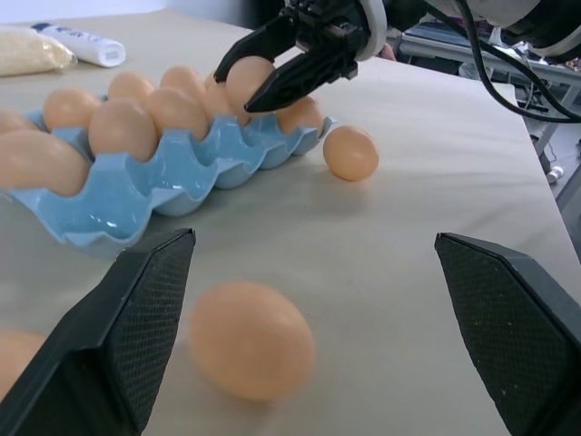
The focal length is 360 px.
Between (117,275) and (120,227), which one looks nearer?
(117,275)

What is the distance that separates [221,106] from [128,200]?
0.10 metres

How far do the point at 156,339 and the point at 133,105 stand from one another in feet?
0.58

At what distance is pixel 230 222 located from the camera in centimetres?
20.9

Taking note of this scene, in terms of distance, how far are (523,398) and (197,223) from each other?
0.17 m

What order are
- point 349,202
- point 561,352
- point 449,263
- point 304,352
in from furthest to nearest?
point 349,202
point 304,352
point 449,263
point 561,352

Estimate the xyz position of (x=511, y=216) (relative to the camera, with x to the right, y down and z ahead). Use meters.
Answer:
(0.158, -0.001, 0.250)

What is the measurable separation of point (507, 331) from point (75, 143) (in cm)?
22.3

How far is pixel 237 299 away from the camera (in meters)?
0.12

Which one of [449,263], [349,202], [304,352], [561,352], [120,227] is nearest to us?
[561,352]

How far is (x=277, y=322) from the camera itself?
0.12 metres

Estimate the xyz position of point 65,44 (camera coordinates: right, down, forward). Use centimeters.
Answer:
(-26.8, -20.9, 42.3)

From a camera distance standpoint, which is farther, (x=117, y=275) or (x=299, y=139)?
(x=299, y=139)

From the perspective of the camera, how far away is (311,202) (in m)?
0.23

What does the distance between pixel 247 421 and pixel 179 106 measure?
18.4 centimetres

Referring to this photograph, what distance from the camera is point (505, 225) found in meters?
0.24

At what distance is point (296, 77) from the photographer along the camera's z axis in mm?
231

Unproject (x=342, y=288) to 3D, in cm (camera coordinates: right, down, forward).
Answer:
(2.6, 3.4, 17.2)

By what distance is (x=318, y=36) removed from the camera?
245mm

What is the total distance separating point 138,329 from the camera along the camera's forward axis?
0.216 ft

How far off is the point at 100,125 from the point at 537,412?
22.4cm

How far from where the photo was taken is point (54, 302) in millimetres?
149

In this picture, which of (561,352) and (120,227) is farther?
(120,227)
